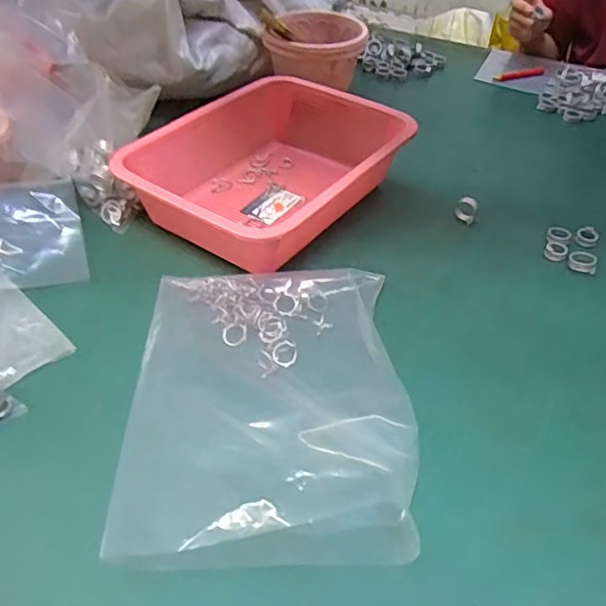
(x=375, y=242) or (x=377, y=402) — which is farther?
(x=375, y=242)

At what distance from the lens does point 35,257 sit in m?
0.540

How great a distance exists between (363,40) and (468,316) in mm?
461

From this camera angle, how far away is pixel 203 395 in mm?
452

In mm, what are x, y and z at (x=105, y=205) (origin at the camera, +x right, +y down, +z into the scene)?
(-213, -106, 622)

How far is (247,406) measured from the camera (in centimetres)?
45.6

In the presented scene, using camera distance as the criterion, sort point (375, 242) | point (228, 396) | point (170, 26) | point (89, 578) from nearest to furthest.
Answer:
point (89, 578) < point (228, 396) < point (375, 242) < point (170, 26)

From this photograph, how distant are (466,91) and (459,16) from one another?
3.240ft

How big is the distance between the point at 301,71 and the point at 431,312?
16.71 inches

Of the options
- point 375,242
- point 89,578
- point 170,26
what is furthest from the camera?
point 170,26

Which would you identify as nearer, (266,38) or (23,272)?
(23,272)

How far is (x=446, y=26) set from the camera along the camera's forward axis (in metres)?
1.771

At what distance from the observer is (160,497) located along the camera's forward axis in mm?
367

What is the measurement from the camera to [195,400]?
0.447 metres

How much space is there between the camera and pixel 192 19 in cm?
78.7

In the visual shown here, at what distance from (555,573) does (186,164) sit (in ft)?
1.830

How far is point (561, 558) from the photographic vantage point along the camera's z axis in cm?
38.4

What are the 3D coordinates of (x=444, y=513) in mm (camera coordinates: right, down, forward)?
(99, 147, 403)

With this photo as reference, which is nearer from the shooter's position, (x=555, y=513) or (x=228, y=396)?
(x=555, y=513)

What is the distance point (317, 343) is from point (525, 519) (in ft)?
0.701

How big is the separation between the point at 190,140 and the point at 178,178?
0.048 m

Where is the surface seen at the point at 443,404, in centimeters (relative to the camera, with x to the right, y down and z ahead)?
(11.4, 8.2, 46.6)

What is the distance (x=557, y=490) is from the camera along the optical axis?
420mm
